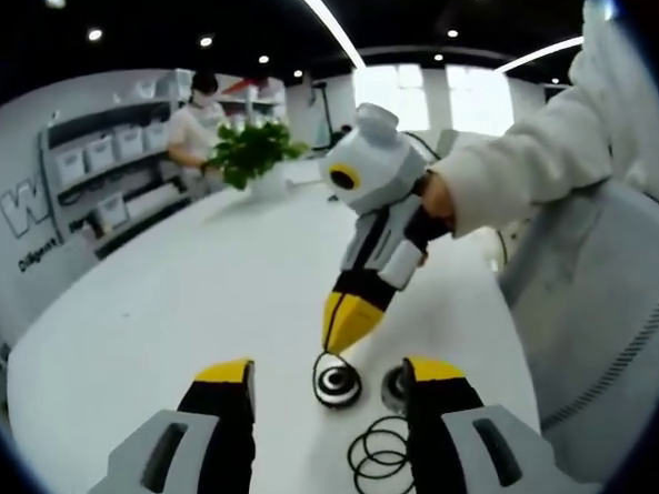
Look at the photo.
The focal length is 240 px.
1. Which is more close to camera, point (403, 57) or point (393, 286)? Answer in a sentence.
Point (393, 286) is nearer.
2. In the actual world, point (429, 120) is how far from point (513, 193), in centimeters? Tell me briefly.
About 526.5 cm apart.
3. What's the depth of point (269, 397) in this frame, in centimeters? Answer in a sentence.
That's 17.8 cm.
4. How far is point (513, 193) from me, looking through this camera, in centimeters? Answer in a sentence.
I'd estimate 17.2 cm.
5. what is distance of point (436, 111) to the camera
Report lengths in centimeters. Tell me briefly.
Estimated at 412.0 cm.
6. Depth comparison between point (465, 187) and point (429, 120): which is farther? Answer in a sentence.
I'd go with point (429, 120).
